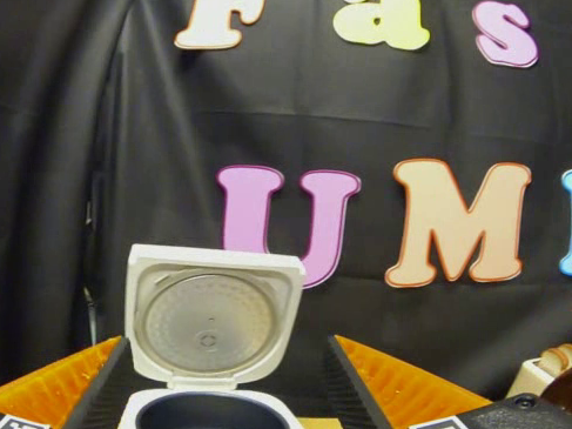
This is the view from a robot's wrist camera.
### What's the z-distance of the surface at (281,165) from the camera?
0.790 m

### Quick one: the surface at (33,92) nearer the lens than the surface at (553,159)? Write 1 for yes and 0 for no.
1

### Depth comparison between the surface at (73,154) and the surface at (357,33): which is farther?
The surface at (357,33)

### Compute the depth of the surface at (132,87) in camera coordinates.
0.784 m

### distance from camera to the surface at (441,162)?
0.721 m

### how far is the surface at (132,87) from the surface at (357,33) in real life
0.558 m

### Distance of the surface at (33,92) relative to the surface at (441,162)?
0.793 m

